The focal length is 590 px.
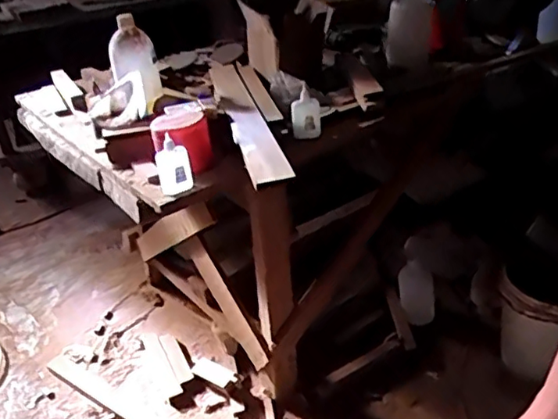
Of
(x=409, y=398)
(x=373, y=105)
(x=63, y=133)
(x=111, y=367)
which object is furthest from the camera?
(x=111, y=367)

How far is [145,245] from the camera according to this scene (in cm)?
171.1

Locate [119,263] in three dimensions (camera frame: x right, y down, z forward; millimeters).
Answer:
(-539, 184, 1995)

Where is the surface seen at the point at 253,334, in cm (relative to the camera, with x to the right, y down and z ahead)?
(-6.0, 29.8, 140.0)

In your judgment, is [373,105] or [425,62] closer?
[373,105]

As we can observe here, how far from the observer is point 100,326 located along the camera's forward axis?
171.9 cm

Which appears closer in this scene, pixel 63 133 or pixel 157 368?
pixel 63 133

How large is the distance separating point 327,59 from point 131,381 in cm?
95.2

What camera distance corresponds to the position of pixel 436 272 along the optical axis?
168.0 centimetres

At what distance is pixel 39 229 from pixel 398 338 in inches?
54.07

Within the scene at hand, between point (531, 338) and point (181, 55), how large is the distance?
1.158 meters

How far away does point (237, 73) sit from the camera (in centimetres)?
142.8

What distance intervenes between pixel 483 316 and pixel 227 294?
0.720m

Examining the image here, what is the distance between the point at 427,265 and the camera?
1674 mm

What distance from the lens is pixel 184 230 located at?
58.09 inches

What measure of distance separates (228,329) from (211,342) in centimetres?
14.5

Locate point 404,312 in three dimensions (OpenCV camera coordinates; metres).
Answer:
(0.334, 0.274, 1.567)

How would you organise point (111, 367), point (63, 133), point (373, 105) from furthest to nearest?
point (111, 367) → point (63, 133) → point (373, 105)

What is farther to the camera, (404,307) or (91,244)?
(91,244)

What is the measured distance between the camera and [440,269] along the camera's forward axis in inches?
66.70

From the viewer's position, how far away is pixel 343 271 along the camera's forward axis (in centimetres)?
137.3

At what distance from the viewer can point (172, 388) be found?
1506 mm

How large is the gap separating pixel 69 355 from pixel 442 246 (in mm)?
1115
